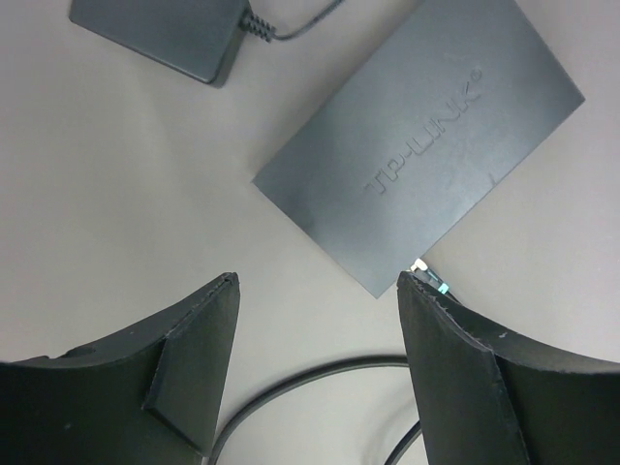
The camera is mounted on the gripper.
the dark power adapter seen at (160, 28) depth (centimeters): 17.5
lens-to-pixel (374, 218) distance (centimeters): 21.4
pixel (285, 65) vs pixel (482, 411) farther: pixel (285, 65)
